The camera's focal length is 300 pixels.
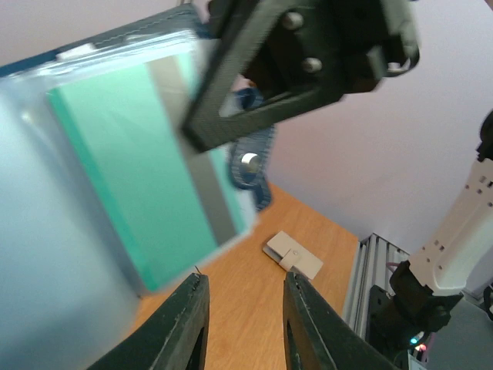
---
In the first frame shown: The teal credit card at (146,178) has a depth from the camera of twelve centimetres.
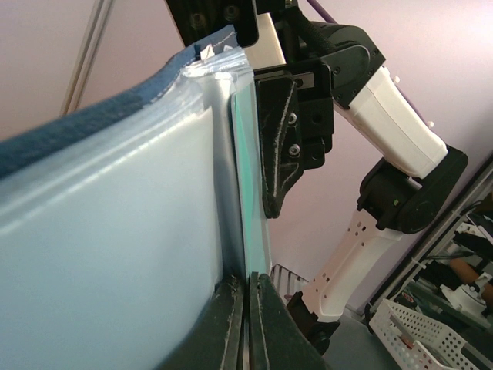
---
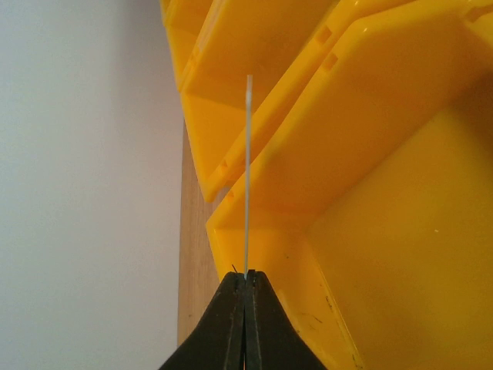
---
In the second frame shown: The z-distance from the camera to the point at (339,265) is forty-seven centimetres.
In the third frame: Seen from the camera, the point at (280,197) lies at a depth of eighteen centimetres.
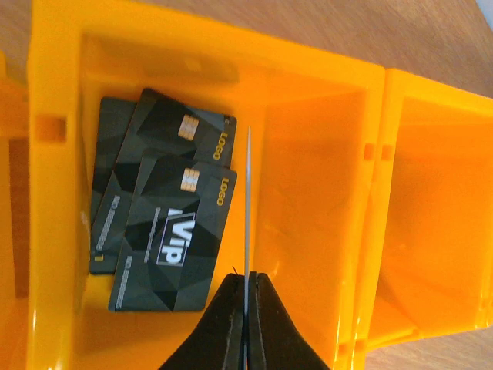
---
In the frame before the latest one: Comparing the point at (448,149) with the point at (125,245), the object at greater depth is the point at (125,245).
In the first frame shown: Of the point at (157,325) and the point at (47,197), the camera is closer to the point at (157,325).
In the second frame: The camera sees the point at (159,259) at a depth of seven centimetres.
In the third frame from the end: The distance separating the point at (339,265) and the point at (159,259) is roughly forty-four centimetres.
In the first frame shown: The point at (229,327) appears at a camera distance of forty-two centimetres.
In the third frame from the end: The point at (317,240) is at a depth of eighty-three centimetres.
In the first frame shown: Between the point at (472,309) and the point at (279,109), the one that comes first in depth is the point at (279,109).
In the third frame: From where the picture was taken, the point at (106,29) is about forty-four centimetres away.
